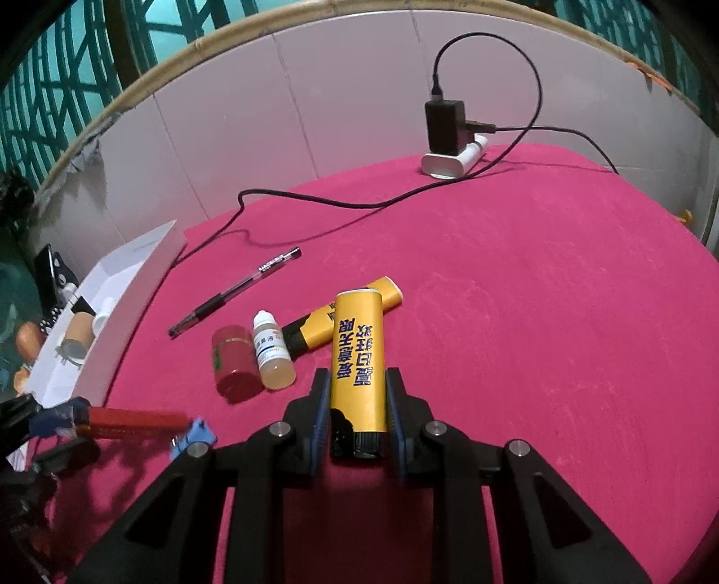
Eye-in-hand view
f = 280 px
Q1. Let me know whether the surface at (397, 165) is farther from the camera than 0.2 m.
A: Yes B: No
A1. A

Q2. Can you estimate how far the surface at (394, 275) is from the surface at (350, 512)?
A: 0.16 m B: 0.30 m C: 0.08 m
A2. A

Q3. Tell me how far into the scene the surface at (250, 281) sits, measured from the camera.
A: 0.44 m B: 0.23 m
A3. B

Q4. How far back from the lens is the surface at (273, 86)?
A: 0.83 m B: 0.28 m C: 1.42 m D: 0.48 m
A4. B

